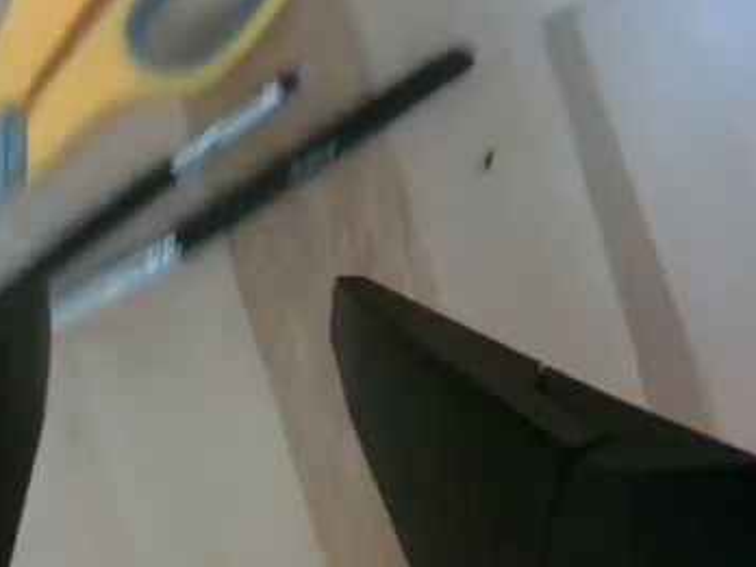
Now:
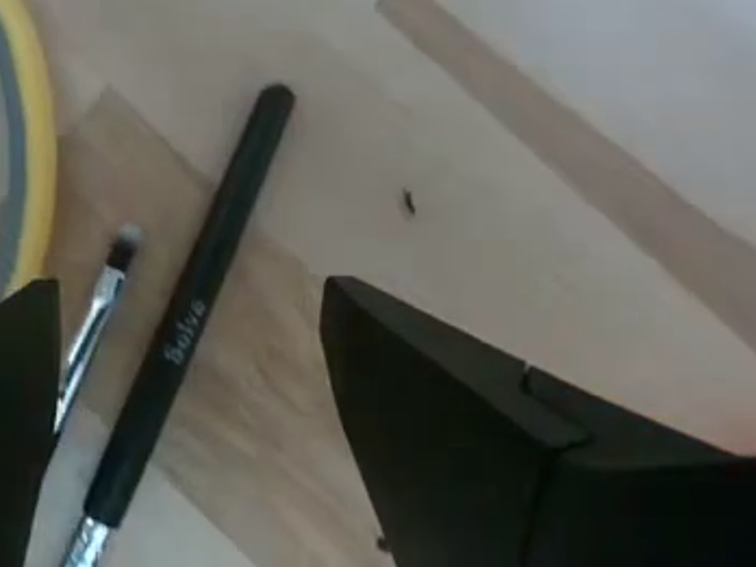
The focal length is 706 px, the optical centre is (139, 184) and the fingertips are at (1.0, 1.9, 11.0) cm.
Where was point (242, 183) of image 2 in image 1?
[396, 99]
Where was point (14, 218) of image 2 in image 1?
[239, 19]
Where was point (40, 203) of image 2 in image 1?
[263, 19]
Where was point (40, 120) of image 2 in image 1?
out of view
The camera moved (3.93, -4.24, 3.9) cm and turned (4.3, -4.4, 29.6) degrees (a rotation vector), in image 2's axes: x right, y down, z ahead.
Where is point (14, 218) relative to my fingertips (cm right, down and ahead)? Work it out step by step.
Match in image 1: (239, 19)
Lens distortion: small
Without the rotation = (239, 19) rotated by (-4.3, 4.4, -29.6) degrees = (209, 29)
Shift in x = 209 - 14 = 195 px
Pixels from centre = 209 - 139 = 70 px
Depth = (focal length × move right - pixels from centre × move ahead) / shift = (706 × 3.93 - 70 × 3.9) / 195 = (2774.58 - 273) / 195 = 2501.58 / 195 = 12.8 cm
Right of the camera = (x - centre x) × depth / focal length = (14 - 139) × 12.8 / 706 = -2.3 cm
Down from the camera = (y - centre y) × depth / focal length = (218 - 184) × 12.8 / 706 = 0.6 cm
From the fingertips = (right, down, depth) - fingertips = (-2.3, 0.6, 12.8) - (1.0, 1.9, 11.0) = (-3.3, -1.3, 1.8) cm
Between the fingers? no
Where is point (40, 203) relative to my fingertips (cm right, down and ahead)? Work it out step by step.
Match in image 1: (263, 19)
Lens distortion: small
Without the rotation = (263, 19) rotated by (-4.3, 4.4, -29.6) degrees = (230, 17)
Shift in x = 230 - 40 = 190 px
Pixels from centre = 230 - 139 = 91 px
Depth = (focal length × move right - pixels from centre × move ahead) / shift = (706 × 3.93 - 91 × 3.9) / 190 = (2774.58 - 354.9) / 190 = 2419.68 / 190 = 12.7 cm
Right of the camera = (x - centre x) × depth / focal length = (40 - 139) × 12.7 / 706 = -1.8 cm
Down from the camera = (y - centre y) × depth / focal length = (203 - 184) × 12.7 / 706 = 0.3 cm
From the fingertips = (right, down, depth) - fingertips = (-1.8, 0.3, 12.7) - (1.0, 1.9, 11.0) = (-2.8, -1.6, 1.7) cm
Between the fingers? no
